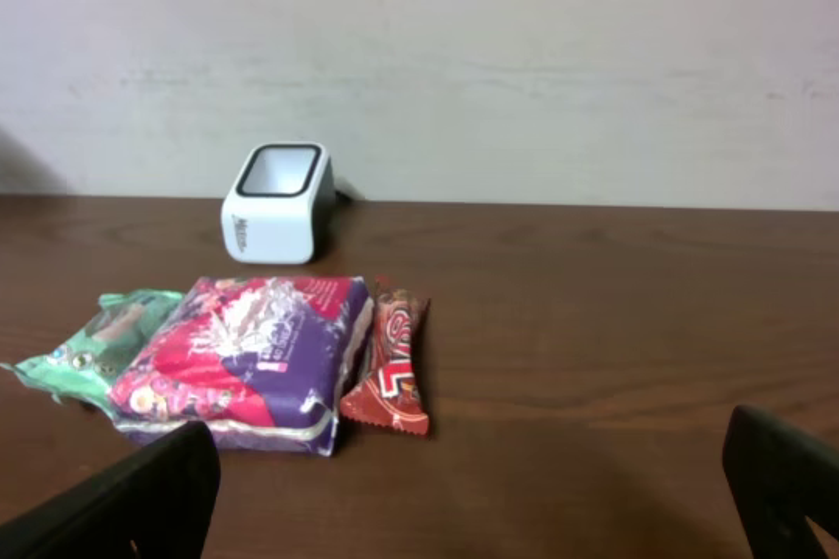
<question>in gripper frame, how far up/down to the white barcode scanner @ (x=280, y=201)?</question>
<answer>down: 5.6 cm</answer>
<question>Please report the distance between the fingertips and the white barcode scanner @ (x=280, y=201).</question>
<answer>41.4 cm</answer>
